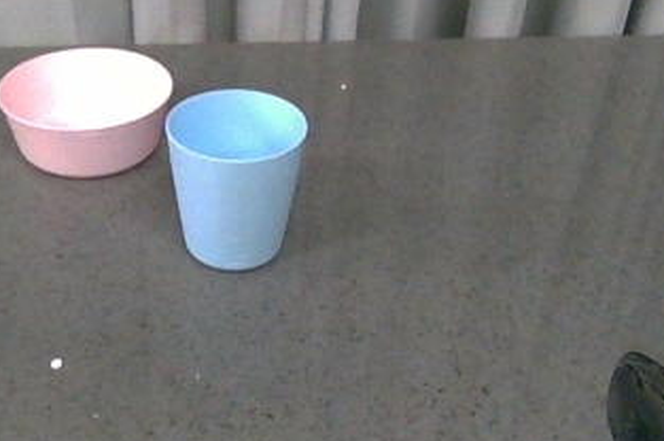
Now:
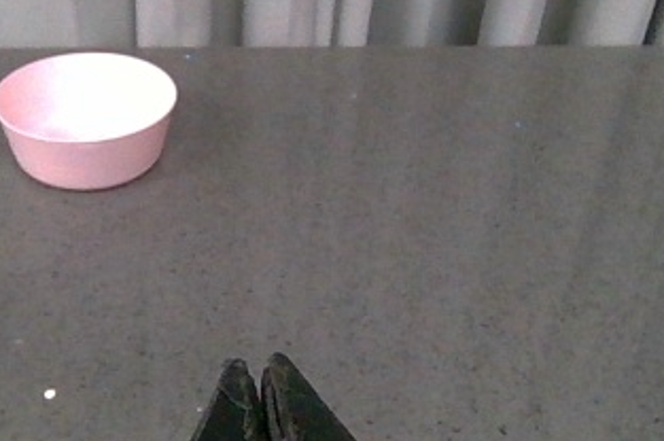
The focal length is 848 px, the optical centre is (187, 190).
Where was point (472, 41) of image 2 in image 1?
[458, 32]
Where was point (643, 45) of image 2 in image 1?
[624, 35]
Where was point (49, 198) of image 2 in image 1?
[53, 185]
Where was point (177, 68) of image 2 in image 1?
[173, 63]
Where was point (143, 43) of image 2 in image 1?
[140, 39]
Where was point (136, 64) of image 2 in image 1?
[134, 58]
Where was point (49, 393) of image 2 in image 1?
[56, 363]
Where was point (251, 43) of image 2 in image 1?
[244, 38]
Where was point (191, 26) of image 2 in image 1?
[187, 22]
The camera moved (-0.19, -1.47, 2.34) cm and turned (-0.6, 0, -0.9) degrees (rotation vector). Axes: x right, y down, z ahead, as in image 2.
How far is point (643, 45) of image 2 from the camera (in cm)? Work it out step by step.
Match in image 1: (624, 35)
Lens distortion: small
Without the rotation = (624, 35) rotated by (0.6, 0, 0.9) degrees = (627, 33)
Shift in x = 627 − 643 = -16 px
Pixels from centre = 627 − 187 = 440 px
Depth = (focal length × move right − pixels from centre × move ahead) ÷ shift = (848 × (-0.19) − 440 × 2.34) ÷ (-16) = (-161.12 − 1029.6) ÷ (-16) = -1190.72 ÷ (-16) = 74.4 cm
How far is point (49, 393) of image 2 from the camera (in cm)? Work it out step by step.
Match in image 1: (56, 363)
Lens distortion: small
Without the rotation = (56, 363) rotated by (0.6, 0, 0.9) degrees = (54, 352)
Shift in y = 352 − 393 = -41 px
Pixels from centre = 352 − 190 = 162 px
Depth = (focal length × move down − pixels from centre × move ahead) ÷ shift = (848 × (-1.47) − 162 × 2.34) ÷ (-41) = (-1246.56 − 379.08) ÷ (-41) = -1625.64 ÷ (-41) = 39.6 cm
